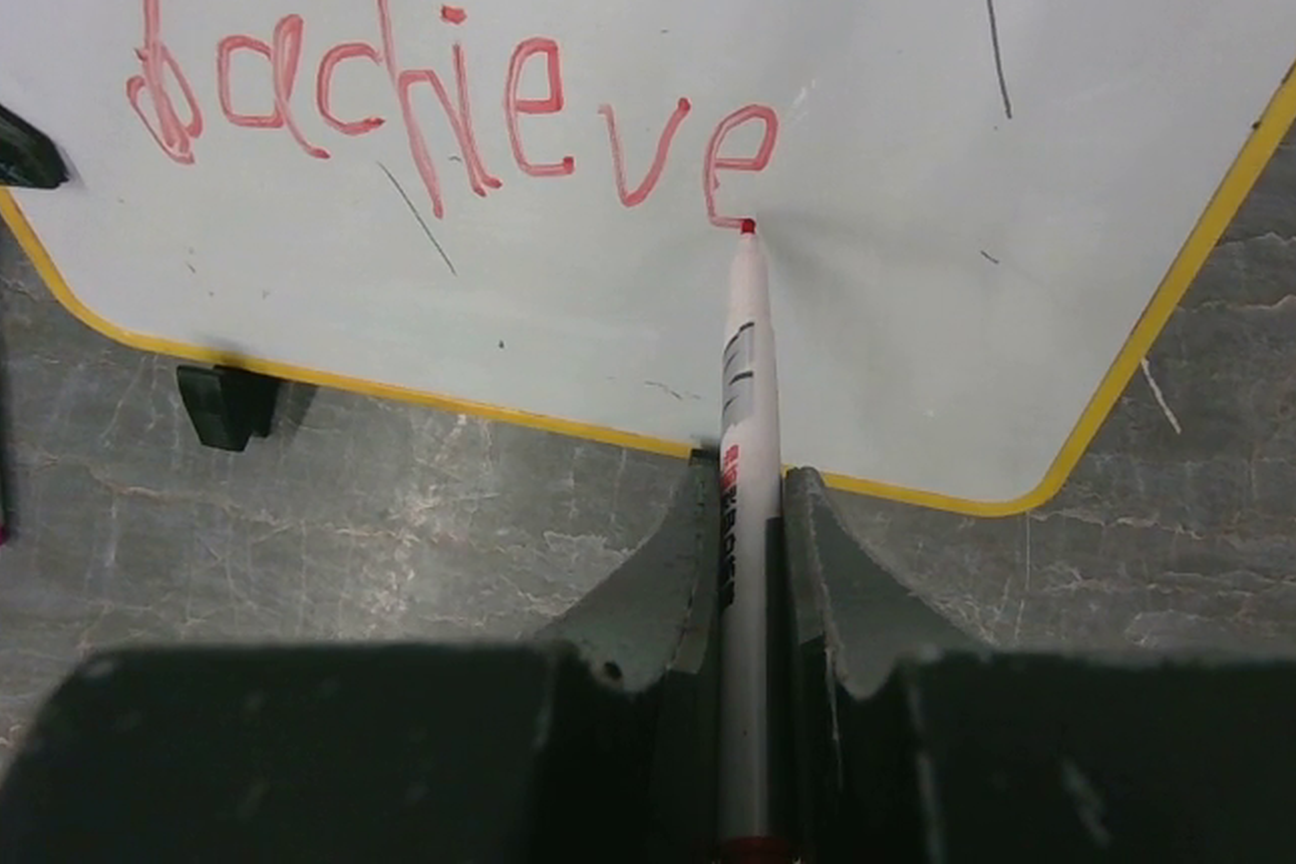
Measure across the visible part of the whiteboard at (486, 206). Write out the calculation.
True span ≈ 29.9 cm
Edges: (11, 206), (1204, 206)
Span in the image = 1204 − 11 = 1193 px
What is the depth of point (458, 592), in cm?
28.5
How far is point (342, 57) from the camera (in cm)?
18.5
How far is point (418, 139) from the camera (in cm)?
19.7
